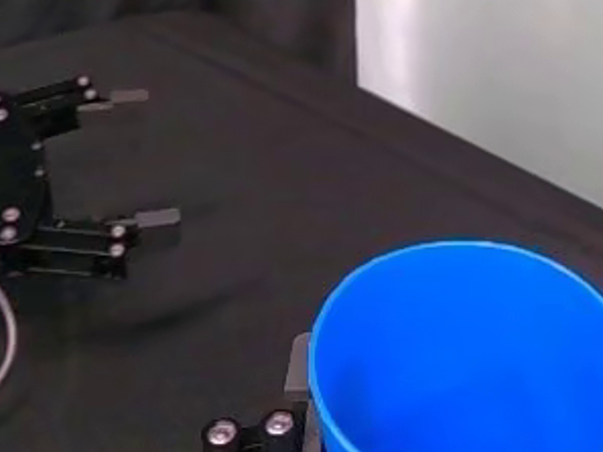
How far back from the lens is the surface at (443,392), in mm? Close to 191 millimeters.
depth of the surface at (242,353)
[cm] The depth is 41.3 centimeters.
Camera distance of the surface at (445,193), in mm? It's about 524 millimeters away.
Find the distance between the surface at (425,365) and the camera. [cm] 18.8 centimeters or so.
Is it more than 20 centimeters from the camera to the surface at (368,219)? yes
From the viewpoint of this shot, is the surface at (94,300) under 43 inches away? yes
